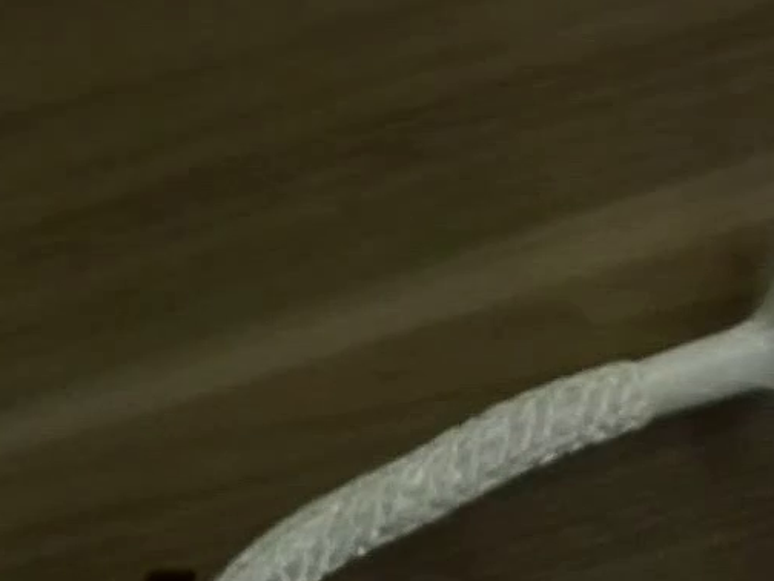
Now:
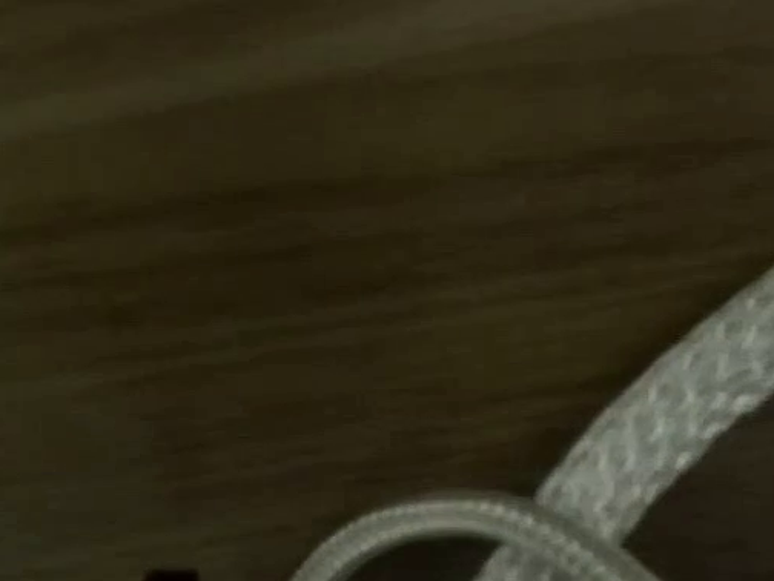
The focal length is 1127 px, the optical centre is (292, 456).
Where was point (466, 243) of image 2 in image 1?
[24, 568]
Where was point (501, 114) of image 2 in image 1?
[23, 489]
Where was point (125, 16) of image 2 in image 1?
out of view
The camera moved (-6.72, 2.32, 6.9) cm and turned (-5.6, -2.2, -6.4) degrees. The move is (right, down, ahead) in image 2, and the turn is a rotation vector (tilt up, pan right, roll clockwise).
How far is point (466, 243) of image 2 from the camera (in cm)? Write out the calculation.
Match in image 1: (24, 568)
Lens distortion: small
Corrected for the turn = (24, 568) rotated by (5.6, 2.2, 6.4) degrees = (66, 429)
Parallax in x = 66 - 466 = -400 px
Pixels from centre = 66 - 292 = -226 px
Depth = (focal length · move right - pixels from centre · move ahead) / parallax = (1127 · (-6.72) - (-226) · 6.9) / (-400) = (-7573.44 - (-1559.4)) / (-400) = -6014.04 / (-400) = 15.0 cm
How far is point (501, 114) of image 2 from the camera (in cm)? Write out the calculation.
Match in image 1: (23, 489)
Lens distortion: small
Corrected for the turn = (23, 489) rotated by (5.6, 2.2, 6.4) degrees = (72, 351)
Parallax in x = 72 - 501 = -429 px
Pixels from centre = 72 - 292 = -220 px
Depth = (focal length · move right - pixels from centre · move ahead) / parallax = (1127 · (-6.72) - (-220) · 6.9) / (-429) = (-7573.44 - (-1518)) / (-429) = -6055.44 / (-429) = 14.1 cm
